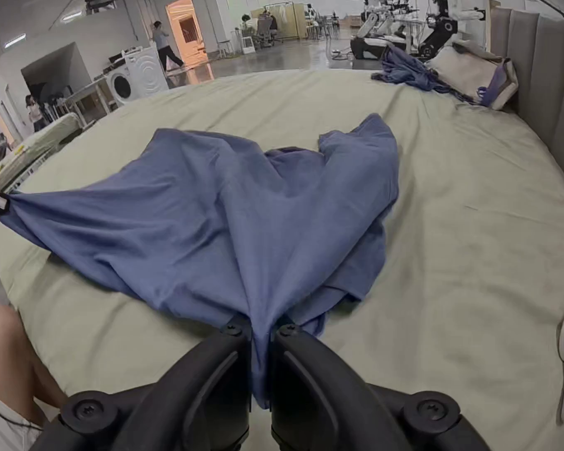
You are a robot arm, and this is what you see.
<question>the camera and the point at (248, 46) more than 400 cm apart? Yes or no?</question>
<answer>Yes.</answer>
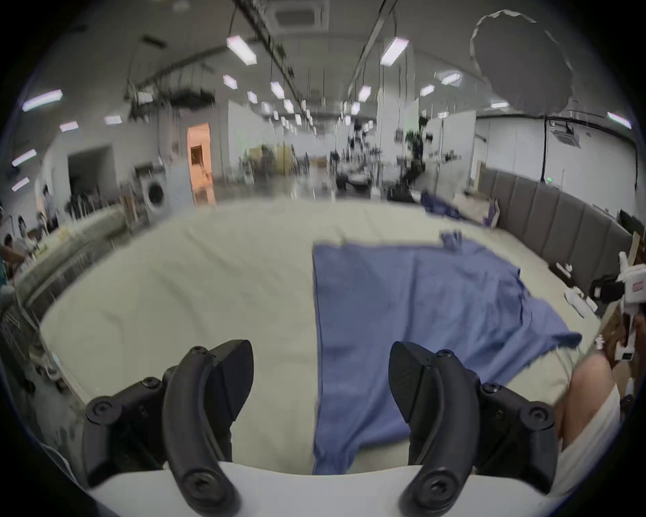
<question>the camera and the point at (403, 119) more than 190 cm apart? Yes or no?</question>
<answer>Yes.</answer>
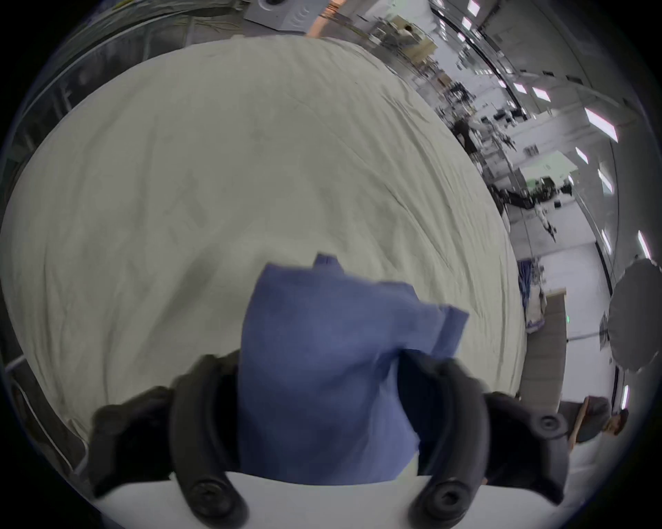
<question>the camera and the point at (432, 151) more than 20 cm apart? Yes or no?</question>
<answer>Yes.</answer>
